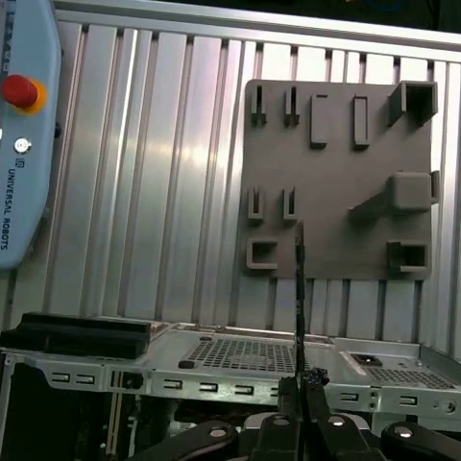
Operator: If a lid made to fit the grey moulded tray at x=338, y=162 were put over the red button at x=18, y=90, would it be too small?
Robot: no
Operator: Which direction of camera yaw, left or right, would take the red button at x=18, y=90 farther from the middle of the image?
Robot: right
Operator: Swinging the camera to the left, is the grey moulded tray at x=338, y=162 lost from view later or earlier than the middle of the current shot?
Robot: earlier
